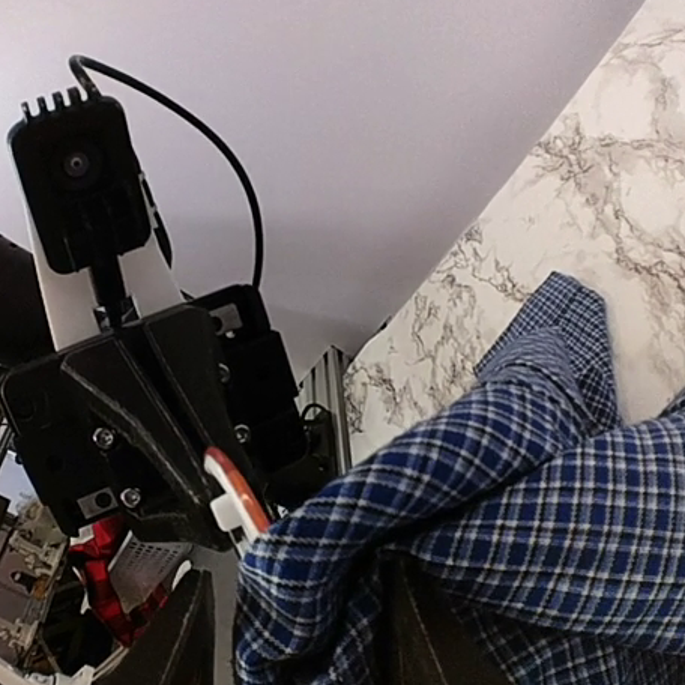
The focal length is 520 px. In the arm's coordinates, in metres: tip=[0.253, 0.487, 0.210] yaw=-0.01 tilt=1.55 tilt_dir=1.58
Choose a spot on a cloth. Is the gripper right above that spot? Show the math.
Cloth: pixel (603, 553)
Where the gripper would land: (668, 676)
Error right in the picture: about 0.044 m (measured in the arm's xy plane; from this camera angle, the point appears left of the landing spot)
Error up in the picture: about -0.006 m (measured in the arm's xy plane; from this camera angle, the point appears above the landing spot)
Picture right, in the arm's axes = (cos(yaw), sin(yaw)) = (cos(-0.01), sin(-0.01)) = (1.000, -0.010)
Picture up, in the arm's axes = (-sin(yaw), cos(yaw)) = (0.010, 1.000)
Move = error right * picture right + error up * picture up = 0.044 * (1.000, -0.010) + (-0.006) * (0.010, 1.000) = (0.044, -0.006) m
Goal = tip + move = (0.253, 0.487) + (0.044, -0.006) = (0.297, 0.481) m
Length of the move = sqrt(0.044^2 + (-0.006)^2) = 0.044 m
Lined up (within 0.02 m)? 0.044 >= 0.02, so no
